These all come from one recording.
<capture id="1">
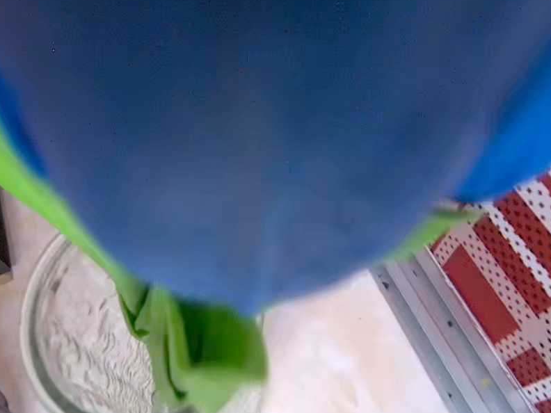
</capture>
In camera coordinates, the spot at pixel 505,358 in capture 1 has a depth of 382 mm.
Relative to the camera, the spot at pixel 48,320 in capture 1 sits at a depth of 139 mm.
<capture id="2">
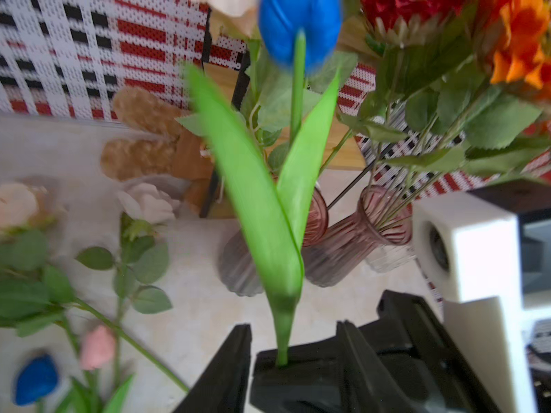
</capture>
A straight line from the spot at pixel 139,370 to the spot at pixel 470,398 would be 372 mm long.
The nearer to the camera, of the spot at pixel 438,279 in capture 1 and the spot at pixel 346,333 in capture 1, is the spot at pixel 346,333 in capture 1.
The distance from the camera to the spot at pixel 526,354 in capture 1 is 359 mm.
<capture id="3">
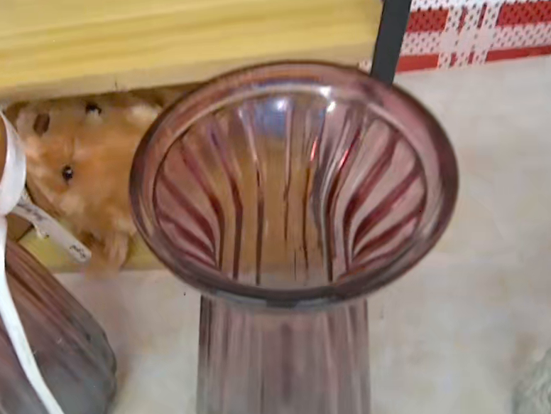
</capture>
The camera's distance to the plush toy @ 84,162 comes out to 318 mm.
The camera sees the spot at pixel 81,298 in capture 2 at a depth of 342 mm.
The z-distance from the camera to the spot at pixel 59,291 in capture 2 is 315 mm.
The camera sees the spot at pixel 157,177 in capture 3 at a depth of 159 mm.
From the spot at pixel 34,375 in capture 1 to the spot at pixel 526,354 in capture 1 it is 338 mm.
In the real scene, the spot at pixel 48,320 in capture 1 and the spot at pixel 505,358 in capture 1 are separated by 348 mm, point to point.
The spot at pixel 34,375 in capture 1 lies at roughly 127 mm from the camera.
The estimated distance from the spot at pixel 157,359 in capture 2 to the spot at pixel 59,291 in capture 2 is 147 mm.
